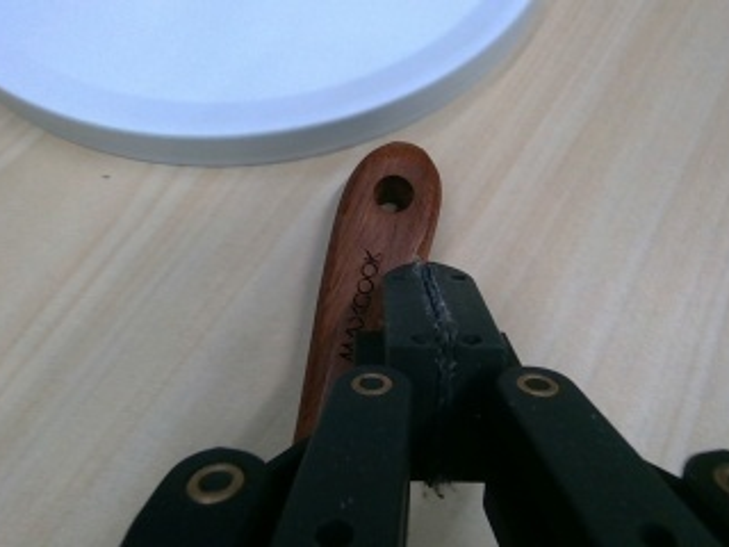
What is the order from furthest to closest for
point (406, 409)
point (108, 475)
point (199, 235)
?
point (199, 235), point (108, 475), point (406, 409)

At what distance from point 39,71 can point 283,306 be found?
0.092m

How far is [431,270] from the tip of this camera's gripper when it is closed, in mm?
18

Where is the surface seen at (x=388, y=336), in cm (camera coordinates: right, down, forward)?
(0.4, 1.0, 7.9)

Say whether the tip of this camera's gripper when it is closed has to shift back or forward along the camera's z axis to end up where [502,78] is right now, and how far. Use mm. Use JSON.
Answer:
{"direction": "forward", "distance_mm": 33}

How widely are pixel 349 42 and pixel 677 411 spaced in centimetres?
12.7

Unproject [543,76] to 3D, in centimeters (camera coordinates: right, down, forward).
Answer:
(5.4, -5.9, 14.6)

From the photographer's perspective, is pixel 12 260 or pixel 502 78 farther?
pixel 502 78

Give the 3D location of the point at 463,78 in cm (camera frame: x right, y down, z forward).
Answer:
(2.8, -5.5, 14.0)

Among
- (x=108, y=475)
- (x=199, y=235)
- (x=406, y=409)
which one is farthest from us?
(x=199, y=235)

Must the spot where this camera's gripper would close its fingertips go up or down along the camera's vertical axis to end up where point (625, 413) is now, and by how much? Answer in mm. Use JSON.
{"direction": "down", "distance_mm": 25}

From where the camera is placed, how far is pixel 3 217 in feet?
0.427

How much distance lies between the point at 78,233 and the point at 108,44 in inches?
2.13

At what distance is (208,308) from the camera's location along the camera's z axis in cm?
12.1

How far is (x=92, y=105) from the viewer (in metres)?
0.130

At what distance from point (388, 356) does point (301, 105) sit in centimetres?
8.2

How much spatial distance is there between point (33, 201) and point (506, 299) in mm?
125

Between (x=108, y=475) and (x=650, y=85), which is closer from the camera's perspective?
(x=108, y=475)

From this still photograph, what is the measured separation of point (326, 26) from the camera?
5.57 inches

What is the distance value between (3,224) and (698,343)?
177 mm

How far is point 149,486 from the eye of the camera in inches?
4.22

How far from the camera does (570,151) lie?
137 millimetres

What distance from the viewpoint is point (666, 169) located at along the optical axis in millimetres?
134

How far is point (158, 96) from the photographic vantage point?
0.132 metres

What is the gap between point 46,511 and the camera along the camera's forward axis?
0.346 feet

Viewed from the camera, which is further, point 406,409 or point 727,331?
point 727,331

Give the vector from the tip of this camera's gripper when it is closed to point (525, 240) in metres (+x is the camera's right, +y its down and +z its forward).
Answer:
(0.028, -0.016, 0.014)
